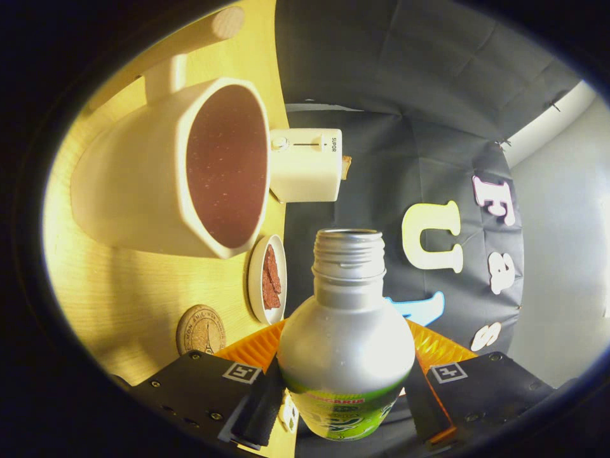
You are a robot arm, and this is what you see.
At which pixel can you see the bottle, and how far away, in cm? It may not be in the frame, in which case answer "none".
column 344, row 343, 6.8 cm
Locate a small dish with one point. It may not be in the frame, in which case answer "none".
column 255, row 280
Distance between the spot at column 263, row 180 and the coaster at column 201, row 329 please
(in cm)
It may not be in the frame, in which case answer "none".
16.4
